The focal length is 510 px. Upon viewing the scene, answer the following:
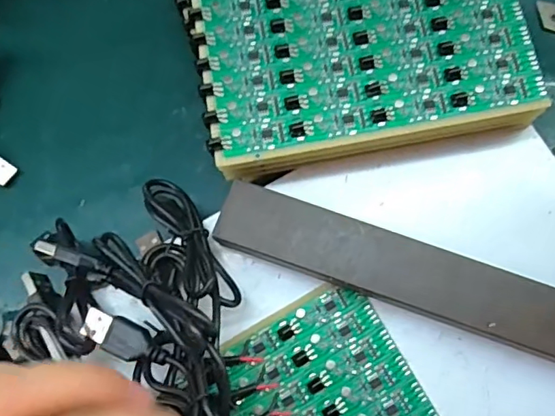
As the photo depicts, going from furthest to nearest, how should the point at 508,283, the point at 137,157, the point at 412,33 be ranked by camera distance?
the point at 137,157 > the point at 412,33 > the point at 508,283

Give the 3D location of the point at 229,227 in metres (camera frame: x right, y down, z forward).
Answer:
(-0.021, 0.009, 0.236)

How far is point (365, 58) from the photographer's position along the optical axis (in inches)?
9.56

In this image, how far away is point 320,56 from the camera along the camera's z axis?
24.7 cm

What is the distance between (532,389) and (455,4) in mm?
184

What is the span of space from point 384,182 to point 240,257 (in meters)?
0.08

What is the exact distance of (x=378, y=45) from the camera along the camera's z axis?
9.62 inches

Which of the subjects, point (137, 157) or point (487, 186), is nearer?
point (487, 186)

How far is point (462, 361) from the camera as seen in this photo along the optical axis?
0.22 m

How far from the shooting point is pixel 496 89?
23.1 centimetres

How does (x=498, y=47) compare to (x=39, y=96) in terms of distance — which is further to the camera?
(x=39, y=96)

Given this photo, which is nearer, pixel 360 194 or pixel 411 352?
pixel 411 352

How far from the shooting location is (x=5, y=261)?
299 millimetres

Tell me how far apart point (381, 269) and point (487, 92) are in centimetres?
9.5

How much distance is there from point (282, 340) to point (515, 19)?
0.19 meters

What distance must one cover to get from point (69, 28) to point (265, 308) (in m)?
0.22

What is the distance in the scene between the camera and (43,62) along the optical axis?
335 millimetres

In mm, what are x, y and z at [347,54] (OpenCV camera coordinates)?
(34, -72, 246)

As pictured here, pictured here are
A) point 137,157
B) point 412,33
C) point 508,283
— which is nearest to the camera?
point 508,283

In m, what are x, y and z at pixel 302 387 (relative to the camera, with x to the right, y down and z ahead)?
(0.012, 0.082, 0.227)

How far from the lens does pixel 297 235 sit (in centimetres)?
23.3

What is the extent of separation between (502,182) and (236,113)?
0.436 feet

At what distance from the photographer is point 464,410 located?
0.711ft
